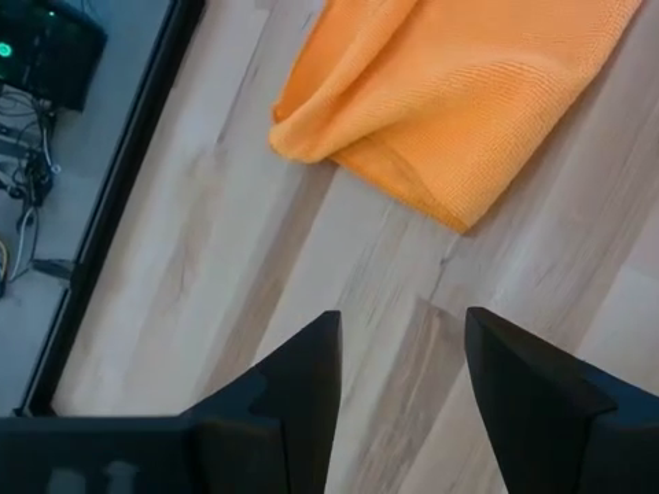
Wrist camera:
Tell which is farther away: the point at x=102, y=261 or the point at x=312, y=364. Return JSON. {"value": "point at x=102, y=261"}
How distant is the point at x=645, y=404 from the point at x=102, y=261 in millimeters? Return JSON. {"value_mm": 476}
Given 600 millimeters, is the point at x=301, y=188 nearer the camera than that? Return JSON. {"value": true}
